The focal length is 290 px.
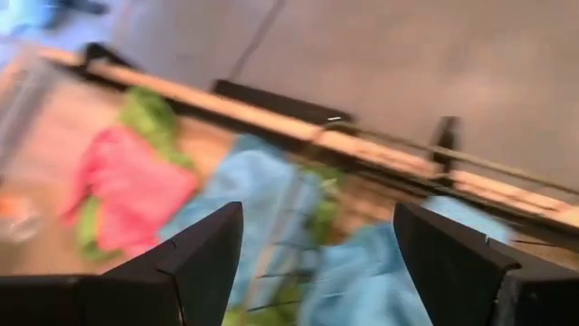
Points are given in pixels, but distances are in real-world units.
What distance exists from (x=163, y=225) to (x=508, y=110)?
4.131 feet

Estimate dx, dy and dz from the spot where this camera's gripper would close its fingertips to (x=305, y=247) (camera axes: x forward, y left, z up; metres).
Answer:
(0.178, 0.001, -0.064)

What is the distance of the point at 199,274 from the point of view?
68 mm

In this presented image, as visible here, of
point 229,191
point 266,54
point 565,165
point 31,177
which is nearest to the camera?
point 229,191

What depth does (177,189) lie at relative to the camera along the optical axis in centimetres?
38.0

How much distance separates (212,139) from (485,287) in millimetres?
399

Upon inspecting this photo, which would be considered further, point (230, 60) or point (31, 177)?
point (230, 60)

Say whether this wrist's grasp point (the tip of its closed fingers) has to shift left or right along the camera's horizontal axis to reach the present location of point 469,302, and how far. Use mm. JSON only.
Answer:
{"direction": "right", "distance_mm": 30}

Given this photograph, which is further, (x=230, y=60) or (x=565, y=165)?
(x=230, y=60)

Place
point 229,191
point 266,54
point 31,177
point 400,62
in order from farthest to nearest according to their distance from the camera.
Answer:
point 266,54, point 400,62, point 31,177, point 229,191

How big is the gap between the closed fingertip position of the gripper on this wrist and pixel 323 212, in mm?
203

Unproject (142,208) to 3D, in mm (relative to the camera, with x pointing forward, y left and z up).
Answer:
(377, 197, -59)

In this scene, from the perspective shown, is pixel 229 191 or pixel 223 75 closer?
pixel 229 191

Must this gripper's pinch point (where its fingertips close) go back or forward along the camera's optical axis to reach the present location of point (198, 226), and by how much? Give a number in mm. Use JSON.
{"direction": "back", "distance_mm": 28}

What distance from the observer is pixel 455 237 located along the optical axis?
0.07 m

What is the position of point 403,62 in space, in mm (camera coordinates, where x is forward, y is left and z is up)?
(1284, -478, 442)

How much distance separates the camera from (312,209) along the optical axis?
297 millimetres

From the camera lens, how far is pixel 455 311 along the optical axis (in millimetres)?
73

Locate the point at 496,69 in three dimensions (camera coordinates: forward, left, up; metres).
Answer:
(1.162, -0.804, 0.374)

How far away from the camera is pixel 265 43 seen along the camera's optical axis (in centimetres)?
154.3

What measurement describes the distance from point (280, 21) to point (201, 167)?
1366mm

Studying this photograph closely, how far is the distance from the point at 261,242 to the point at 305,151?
0.424 ft

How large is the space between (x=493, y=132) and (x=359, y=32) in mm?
733

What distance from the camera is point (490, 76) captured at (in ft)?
3.81

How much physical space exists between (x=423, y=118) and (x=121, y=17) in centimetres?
202.2

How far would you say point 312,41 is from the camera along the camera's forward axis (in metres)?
1.46

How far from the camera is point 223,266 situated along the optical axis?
8.4cm
